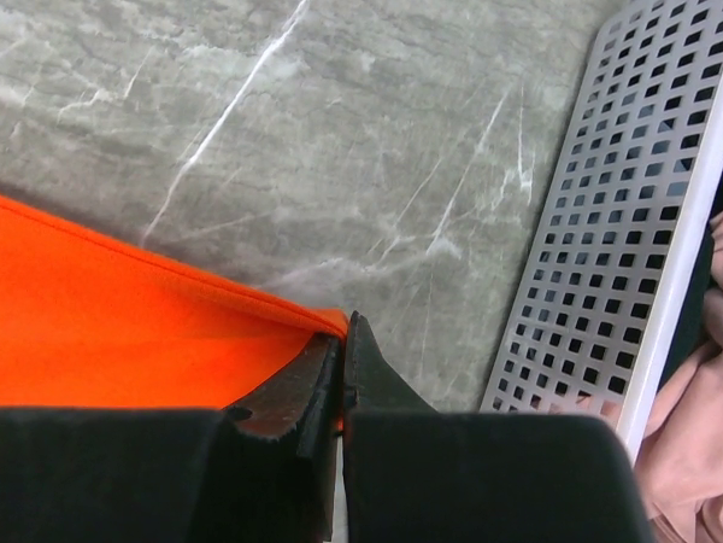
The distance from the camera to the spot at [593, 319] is 0.211 metres.
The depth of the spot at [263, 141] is 0.193 metres.
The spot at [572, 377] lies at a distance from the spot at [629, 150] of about 0.111 metres.
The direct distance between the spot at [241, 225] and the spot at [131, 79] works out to 0.065 metres.
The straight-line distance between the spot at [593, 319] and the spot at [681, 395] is 0.060 metres.
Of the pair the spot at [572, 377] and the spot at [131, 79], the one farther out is the spot at [572, 377].
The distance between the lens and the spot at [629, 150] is 0.224 metres.
